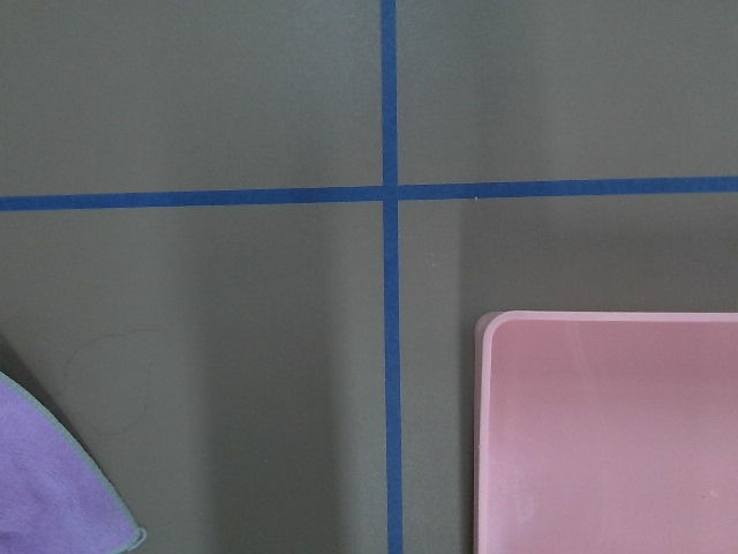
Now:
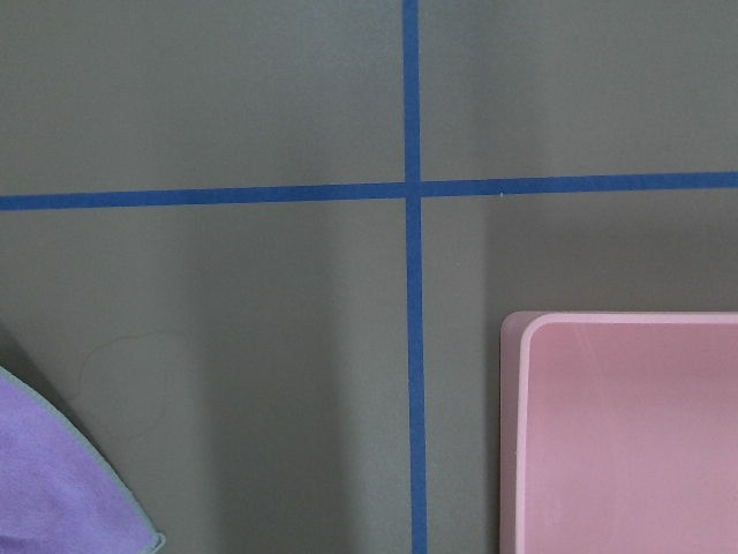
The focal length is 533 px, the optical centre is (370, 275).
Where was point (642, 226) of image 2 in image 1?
[613, 230]
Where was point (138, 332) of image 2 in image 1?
[123, 331]
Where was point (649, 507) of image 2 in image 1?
[620, 505]
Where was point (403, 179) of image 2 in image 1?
[380, 183]
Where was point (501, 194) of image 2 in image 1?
[475, 198]
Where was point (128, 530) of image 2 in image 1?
[110, 524]
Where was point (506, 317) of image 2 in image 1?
[481, 317]
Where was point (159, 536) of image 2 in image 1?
[141, 530]
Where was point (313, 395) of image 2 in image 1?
[292, 393]
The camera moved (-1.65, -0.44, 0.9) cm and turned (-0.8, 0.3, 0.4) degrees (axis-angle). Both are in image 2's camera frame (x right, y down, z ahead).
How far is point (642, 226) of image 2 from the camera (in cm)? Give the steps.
In image 1: (613, 230)
Lens distortion: small
Without the rotation = (613, 230) rotated by (0.8, -0.3, -0.4) degrees = (610, 221)
Disparity in x = 610 - 642 = -32 px
Pixels from centre = 610 - 370 = 240 px
Depth = (focal length · move right - pixels from centre · move ahead) / disparity = (533 · (-1.65) - 240 · 0.9) / (-32) = (-879.45 - 216) / (-32) = -1095.45 / (-32) = 34.2 cm
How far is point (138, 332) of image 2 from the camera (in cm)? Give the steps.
In image 1: (123, 331)
Lens distortion: small
Without the rotation = (123, 331) rotated by (0.8, -0.3, -0.4) degrees = (120, 325)
Disparity in x = 120 - 138 = -18 px
Pixels from centre = 120 - 370 = -250 px
Depth = (focal length · move right - pixels from centre · move ahead) / disparity = (533 · (-1.65) - (-250) · 0.9) / (-18) = (-879.45 - (-225)) / (-18) = -654.45 / (-18) = 36.4 cm
